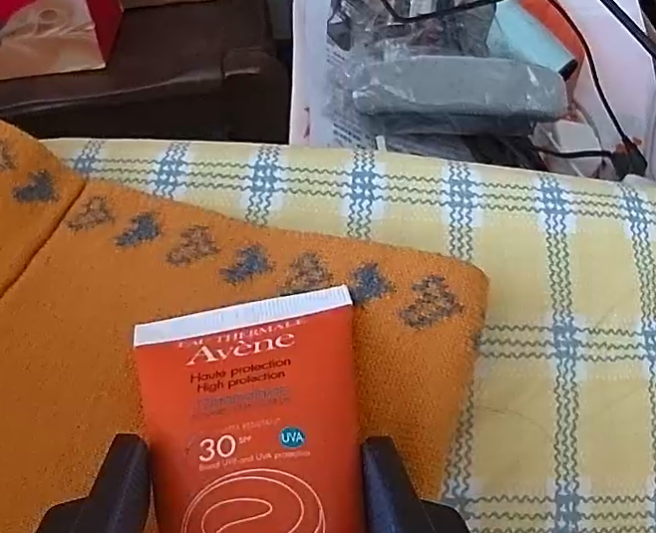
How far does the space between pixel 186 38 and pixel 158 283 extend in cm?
43.6

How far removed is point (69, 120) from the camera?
500 millimetres

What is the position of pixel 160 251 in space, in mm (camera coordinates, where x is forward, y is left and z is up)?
(159, 45, 4)

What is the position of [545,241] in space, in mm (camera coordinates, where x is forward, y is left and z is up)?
(173, -64, 8)

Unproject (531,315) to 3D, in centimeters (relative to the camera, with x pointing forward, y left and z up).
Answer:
(16.0, -5.6, -1.3)

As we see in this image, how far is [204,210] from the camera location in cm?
16.8

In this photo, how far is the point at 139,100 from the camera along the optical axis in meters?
0.49

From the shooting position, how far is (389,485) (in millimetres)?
101

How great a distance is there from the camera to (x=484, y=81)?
39.7 centimetres

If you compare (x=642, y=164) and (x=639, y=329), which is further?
(x=642, y=164)

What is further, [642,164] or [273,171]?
[642,164]

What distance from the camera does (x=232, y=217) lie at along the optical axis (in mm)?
176

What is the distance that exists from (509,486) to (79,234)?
5.15 inches

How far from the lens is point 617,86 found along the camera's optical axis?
508 mm

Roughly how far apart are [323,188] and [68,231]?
7.5 cm

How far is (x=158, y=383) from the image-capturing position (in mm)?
124

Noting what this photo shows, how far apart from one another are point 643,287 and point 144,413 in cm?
14.2

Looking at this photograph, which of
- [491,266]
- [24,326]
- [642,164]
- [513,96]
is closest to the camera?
[24,326]

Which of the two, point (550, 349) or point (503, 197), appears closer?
point (550, 349)

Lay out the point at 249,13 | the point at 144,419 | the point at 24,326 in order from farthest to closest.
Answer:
the point at 249,13 > the point at 24,326 > the point at 144,419

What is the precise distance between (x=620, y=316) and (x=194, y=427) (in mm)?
120

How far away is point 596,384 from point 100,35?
1.583 ft

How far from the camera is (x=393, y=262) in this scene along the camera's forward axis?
0.493 feet
